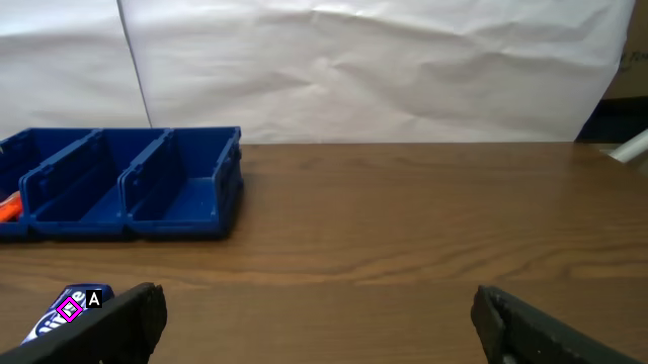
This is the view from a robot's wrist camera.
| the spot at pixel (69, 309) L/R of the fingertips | Left |
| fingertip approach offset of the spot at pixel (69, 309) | 10.7 cm |
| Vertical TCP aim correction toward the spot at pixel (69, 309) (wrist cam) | Down |
